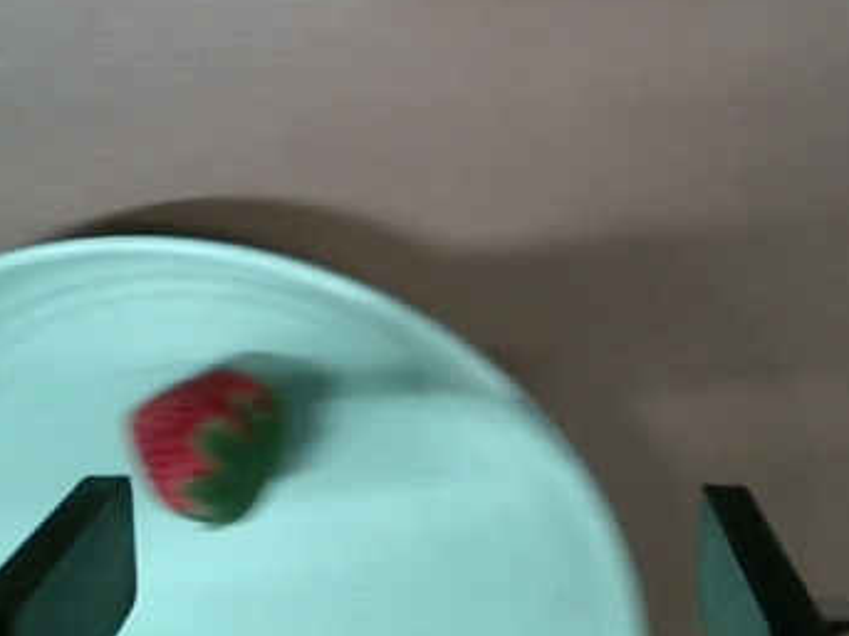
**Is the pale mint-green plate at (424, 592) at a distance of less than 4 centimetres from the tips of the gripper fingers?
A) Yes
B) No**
B

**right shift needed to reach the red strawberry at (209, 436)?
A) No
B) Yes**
A

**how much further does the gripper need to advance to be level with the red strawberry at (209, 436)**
25 millimetres.

